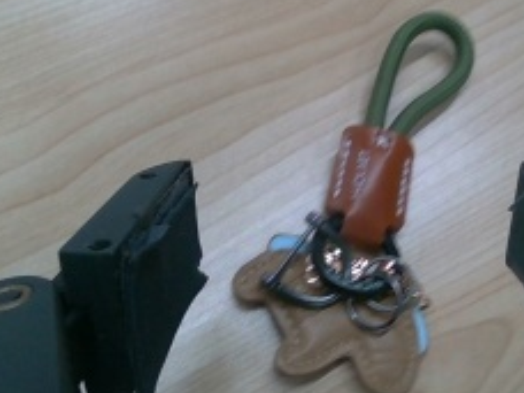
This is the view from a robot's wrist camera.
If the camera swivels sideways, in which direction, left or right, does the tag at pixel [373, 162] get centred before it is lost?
right
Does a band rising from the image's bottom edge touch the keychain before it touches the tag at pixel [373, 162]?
yes
